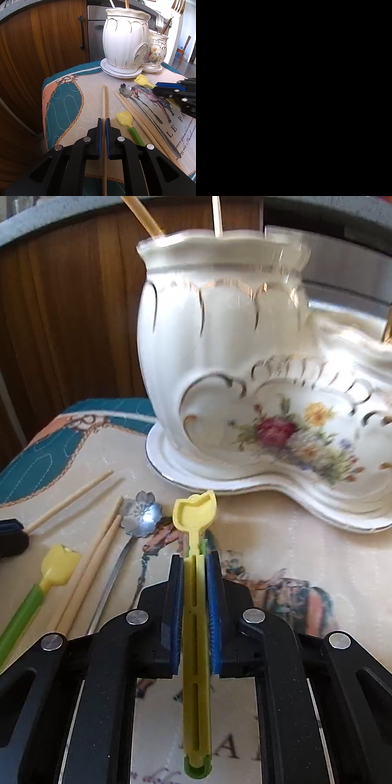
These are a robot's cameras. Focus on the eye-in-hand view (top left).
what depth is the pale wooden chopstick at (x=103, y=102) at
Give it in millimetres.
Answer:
Looks like 152 mm.
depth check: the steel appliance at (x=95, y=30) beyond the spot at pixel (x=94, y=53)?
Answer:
No.
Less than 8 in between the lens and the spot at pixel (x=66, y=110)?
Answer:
Yes.
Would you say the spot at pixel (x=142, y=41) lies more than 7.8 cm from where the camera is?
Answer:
Yes.
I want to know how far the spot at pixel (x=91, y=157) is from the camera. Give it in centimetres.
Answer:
Looks like 6.2 cm.
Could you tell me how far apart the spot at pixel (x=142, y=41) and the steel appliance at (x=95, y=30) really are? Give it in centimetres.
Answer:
My estimate is 30.0 cm.
